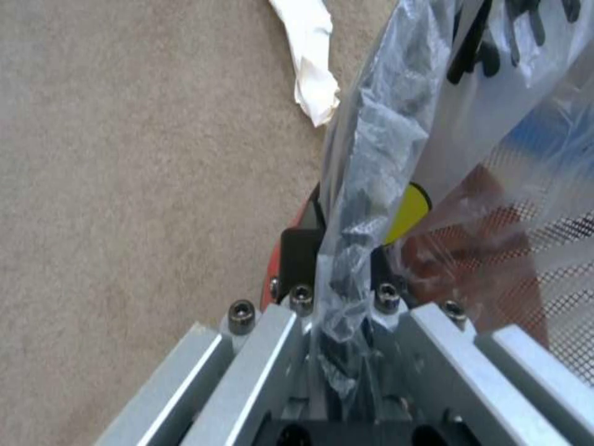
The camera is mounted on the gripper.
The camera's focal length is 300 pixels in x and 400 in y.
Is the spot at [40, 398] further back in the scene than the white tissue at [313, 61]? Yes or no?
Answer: No.
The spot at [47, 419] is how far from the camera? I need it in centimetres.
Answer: 31.7 cm.
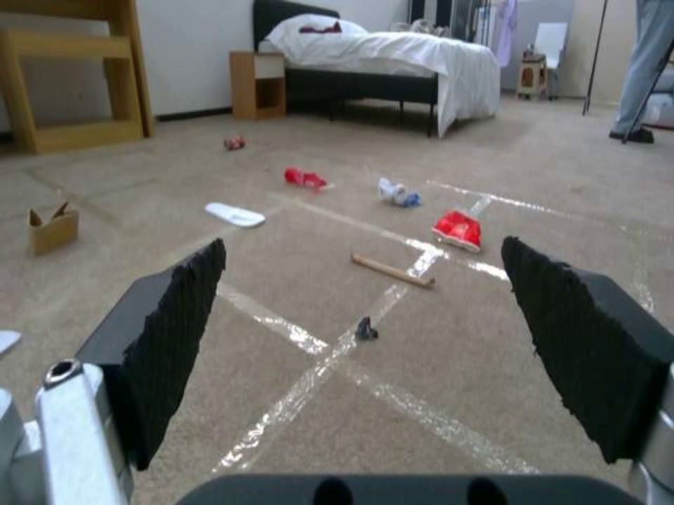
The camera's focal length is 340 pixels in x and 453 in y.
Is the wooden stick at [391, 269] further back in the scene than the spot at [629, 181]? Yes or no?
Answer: No.
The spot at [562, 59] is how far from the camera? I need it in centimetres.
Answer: 566.0 cm.
